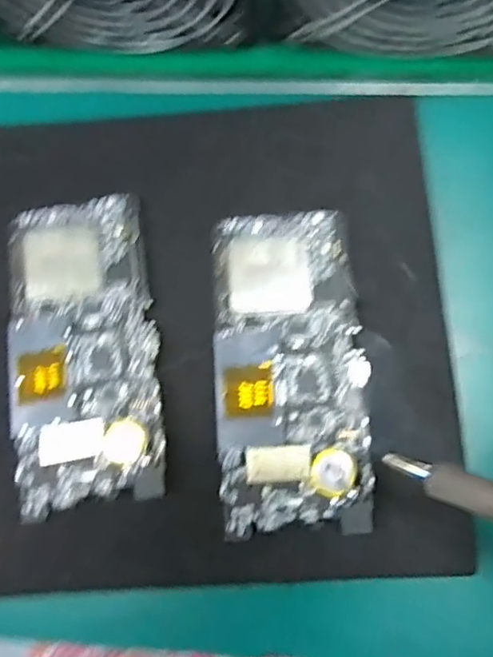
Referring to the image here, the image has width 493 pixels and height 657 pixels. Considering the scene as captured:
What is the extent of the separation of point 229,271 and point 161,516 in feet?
0.414

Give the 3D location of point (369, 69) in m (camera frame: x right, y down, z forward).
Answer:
(0.072, -0.153, 0.313)

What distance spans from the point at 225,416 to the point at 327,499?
0.061 metres

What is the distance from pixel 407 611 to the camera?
0.984 feet

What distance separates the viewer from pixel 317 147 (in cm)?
31.1

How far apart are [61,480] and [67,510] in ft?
0.045

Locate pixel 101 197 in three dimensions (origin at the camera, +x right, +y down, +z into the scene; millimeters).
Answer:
(-82, -76, 319)

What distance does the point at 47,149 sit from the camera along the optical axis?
32.5cm

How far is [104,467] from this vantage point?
0.296m

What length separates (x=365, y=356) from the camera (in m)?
0.293

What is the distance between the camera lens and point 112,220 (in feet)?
1.037

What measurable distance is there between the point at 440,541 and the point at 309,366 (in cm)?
10.0

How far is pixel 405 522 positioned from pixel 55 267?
22.0cm

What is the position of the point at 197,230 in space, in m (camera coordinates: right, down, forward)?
(-0.026, -0.056, 0.311)

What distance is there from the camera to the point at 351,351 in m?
0.295

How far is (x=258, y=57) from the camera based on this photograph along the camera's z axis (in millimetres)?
317

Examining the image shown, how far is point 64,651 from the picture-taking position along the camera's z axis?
473 mm

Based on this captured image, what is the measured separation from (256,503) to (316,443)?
0.128 ft
